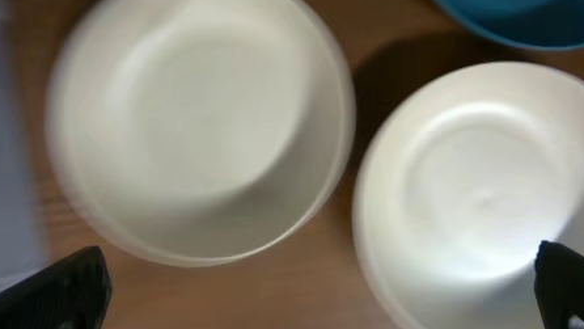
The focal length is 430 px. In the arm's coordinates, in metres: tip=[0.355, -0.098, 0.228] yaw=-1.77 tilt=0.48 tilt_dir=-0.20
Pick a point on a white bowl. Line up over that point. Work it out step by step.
White bowl: at (200, 127)
Going straight down, the gripper lands at: (312, 175)
Offset right in the image ≈ -0.087 m
Offset up in the image ≈ 0.036 m
Image right, in the arm's axes = (cos(yaw), sin(yaw)) = (cos(-1.77), sin(-1.77)) = (-0.198, -0.980)
Image up, in the arm's axes = (-sin(yaw), cos(yaw)) = (0.980, -0.198)
Move = offset right × image right + offset up × image up = -0.087 × (-0.198, -0.980) + 0.036 × (0.980, -0.198) = (0.053, 0.078) m
Target = tip + move = (0.355, -0.098) + (0.053, 0.078) = (0.408, -0.020) m
Length of the move = √(0.053² + 0.078²) = 0.094 m
Lined up before the move (within 0.02 m)? 0.094 ≥ 0.02, so no
